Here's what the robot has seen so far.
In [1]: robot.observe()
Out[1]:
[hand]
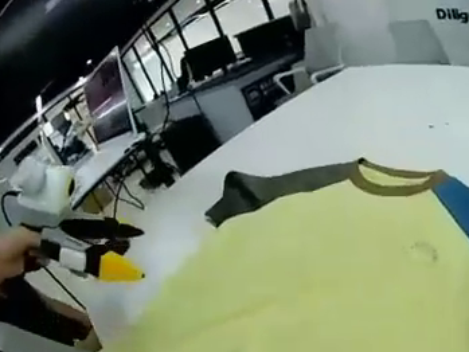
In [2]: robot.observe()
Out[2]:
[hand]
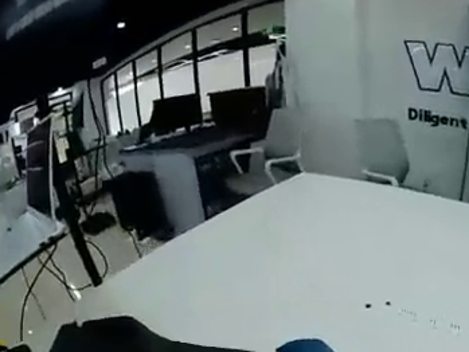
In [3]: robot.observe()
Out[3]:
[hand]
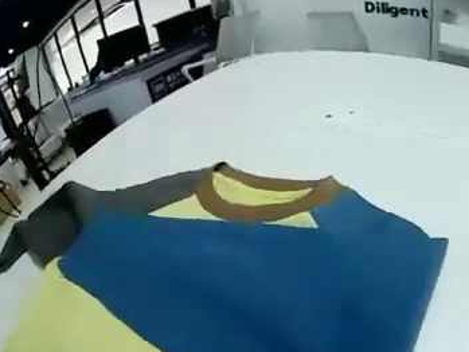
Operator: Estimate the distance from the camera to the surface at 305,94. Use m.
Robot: Somewhere near 0.48 metres.
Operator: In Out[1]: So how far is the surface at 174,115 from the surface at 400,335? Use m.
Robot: Estimated: 2.96 metres.
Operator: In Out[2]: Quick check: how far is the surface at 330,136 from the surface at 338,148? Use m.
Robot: My estimate is 0.13 metres.
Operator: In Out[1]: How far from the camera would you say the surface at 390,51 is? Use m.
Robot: The camera is 1.96 metres from the surface at 390,51.
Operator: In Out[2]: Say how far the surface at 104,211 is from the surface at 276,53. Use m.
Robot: The distance is about 2.55 metres.
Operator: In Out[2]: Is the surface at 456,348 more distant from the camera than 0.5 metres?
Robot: No.
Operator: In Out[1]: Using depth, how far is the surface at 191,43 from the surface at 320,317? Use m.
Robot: They're about 5.11 metres apart.
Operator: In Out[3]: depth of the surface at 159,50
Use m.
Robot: I'd say 2.97 metres.
